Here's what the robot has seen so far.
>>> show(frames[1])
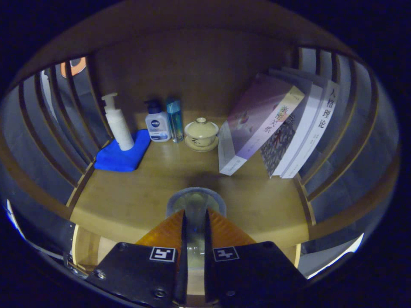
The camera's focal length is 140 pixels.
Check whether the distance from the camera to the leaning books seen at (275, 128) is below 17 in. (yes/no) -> Yes
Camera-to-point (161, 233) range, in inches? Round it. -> 3 in
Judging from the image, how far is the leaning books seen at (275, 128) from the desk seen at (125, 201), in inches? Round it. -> 12 in
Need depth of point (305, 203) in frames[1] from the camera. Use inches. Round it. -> 8 in
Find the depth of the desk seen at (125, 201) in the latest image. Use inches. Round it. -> 9 in
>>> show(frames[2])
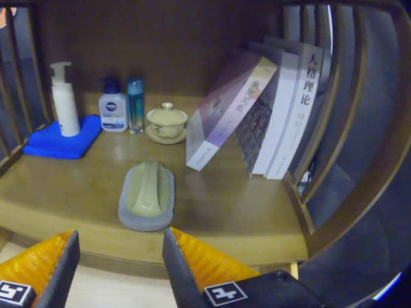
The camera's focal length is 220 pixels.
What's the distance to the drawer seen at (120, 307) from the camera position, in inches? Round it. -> 9 in
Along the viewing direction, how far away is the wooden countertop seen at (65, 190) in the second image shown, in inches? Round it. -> 11 in
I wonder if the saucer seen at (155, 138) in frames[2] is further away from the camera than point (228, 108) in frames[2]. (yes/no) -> Yes
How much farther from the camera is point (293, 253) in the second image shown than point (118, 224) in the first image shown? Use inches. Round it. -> 3 in
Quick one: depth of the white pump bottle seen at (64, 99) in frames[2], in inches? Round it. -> 14 in
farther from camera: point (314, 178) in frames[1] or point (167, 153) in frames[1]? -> Point (167, 153) in frames[1]
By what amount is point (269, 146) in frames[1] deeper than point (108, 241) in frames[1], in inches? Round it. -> 6 in
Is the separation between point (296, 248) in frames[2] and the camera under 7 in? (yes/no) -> No
